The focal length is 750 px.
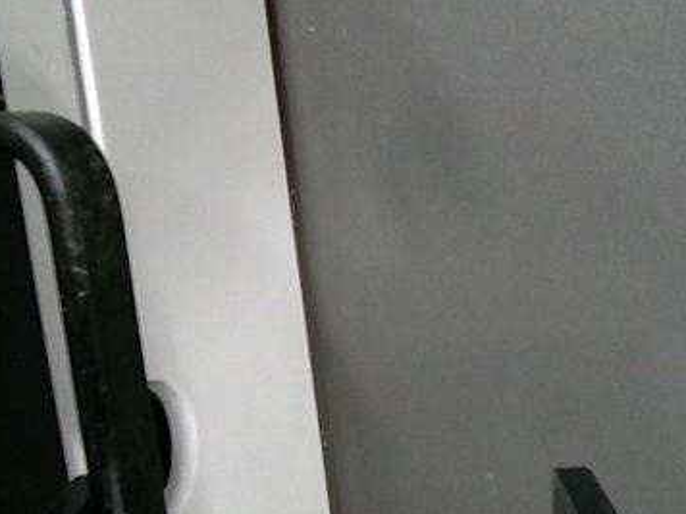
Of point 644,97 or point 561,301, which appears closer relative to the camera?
point 644,97

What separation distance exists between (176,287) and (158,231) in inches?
0.67

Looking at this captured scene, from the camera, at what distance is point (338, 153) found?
0.28 metres

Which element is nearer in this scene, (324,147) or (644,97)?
(644,97)

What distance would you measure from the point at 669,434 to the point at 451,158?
0.406 feet

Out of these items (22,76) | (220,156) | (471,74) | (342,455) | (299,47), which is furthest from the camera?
(342,455)

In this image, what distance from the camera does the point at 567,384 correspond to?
0.27m

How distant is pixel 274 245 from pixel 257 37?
0.07 meters

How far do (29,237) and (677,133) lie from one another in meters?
0.20

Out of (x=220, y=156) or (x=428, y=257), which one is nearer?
(x=220, y=156)

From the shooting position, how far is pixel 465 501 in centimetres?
28.9

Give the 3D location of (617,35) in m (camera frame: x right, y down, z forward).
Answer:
(0.091, -0.073, 0.240)

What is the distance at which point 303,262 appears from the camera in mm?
295

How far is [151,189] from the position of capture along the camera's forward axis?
0.654 feet

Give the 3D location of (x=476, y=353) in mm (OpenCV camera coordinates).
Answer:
(50, 36, 277)

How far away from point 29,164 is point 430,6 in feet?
0.56

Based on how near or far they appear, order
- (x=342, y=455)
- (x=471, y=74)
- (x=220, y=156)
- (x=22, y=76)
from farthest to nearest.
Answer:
(x=342, y=455)
(x=471, y=74)
(x=220, y=156)
(x=22, y=76)

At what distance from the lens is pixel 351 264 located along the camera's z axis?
0.946 feet

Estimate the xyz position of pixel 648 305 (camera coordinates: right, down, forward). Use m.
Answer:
(0.105, 0.017, 0.252)

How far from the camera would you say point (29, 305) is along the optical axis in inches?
6.40

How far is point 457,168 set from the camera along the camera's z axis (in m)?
0.27

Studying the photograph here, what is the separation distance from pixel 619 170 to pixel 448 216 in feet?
0.20

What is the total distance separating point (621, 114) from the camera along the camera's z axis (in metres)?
0.24
